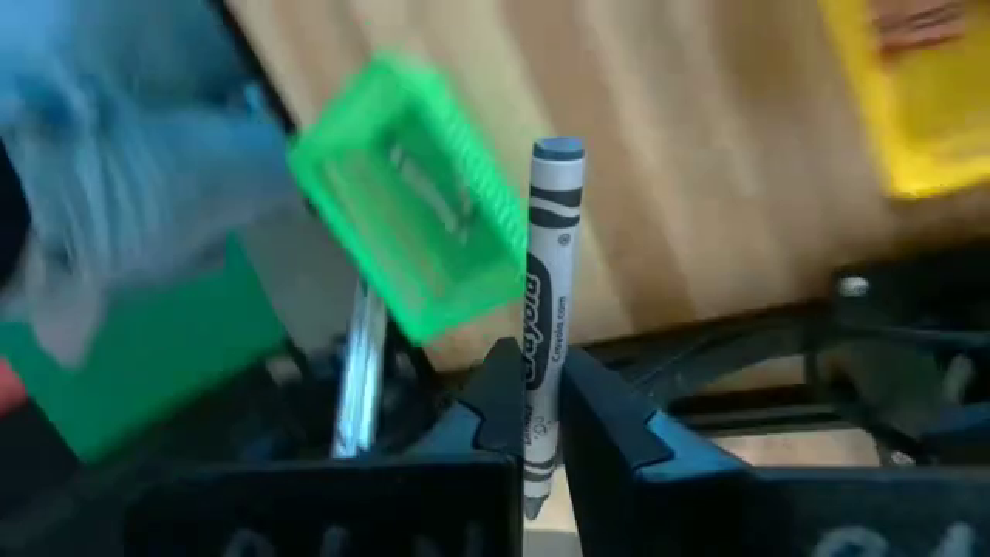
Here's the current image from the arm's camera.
**Give your best guess for how wide the green tray at column 412, row 195 is. [millimetres] Digits only.**
157

**Find which of the yellow tray at column 913, row 93 and the grey crayon lies farther from the camera.**
yellow tray

**Along the viewing direction, how far away is the green tray at column 412, row 195? [millimetres] Digits only.**
359

